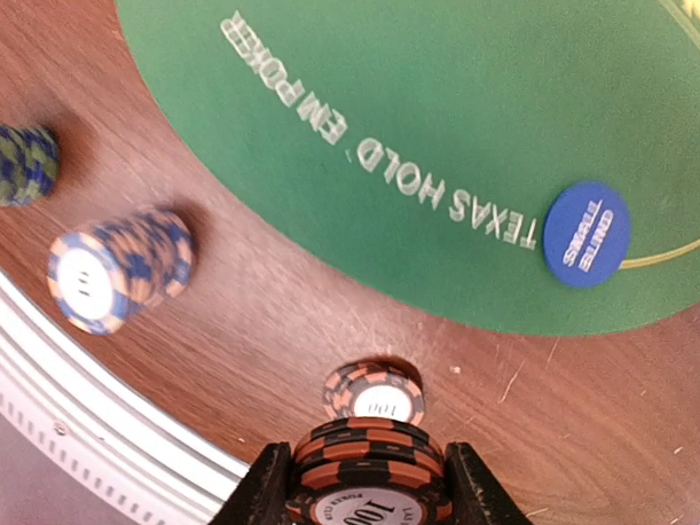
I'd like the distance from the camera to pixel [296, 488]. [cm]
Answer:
It's 7.1 centimeters away.
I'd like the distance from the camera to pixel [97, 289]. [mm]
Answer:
About 123 millimeters.
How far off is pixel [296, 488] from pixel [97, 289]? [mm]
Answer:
Somewhere around 103 millimeters.
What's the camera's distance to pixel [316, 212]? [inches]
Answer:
About 6.3 inches.
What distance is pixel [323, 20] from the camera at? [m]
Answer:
Depth: 0.139 meters.
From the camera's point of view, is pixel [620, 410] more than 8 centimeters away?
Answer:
Yep.
